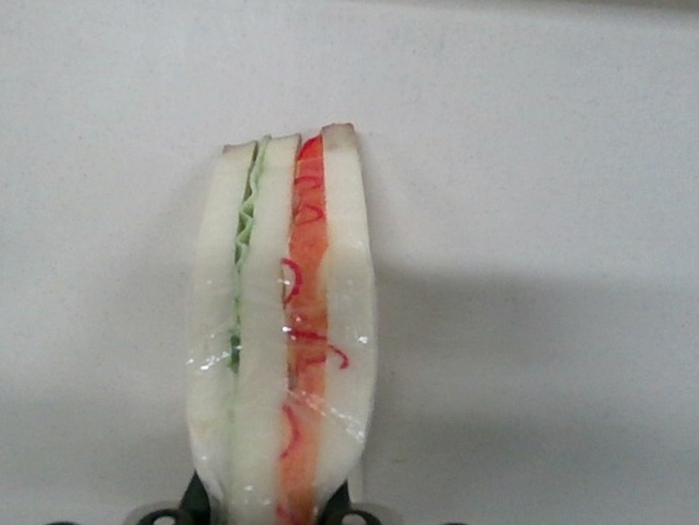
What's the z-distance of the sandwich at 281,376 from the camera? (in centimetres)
Somewhere near 13.1 centimeters.
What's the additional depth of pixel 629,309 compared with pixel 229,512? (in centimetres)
Pixel 629,309 sits 9.2 centimeters further back.
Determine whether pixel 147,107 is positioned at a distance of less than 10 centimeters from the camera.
No.
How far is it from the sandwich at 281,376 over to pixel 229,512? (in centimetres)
Looks like 3.2 centimeters.
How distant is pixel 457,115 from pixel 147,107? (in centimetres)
It comes to 10.7 centimeters.
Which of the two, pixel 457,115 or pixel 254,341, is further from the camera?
Pixel 457,115 is the more distant one.
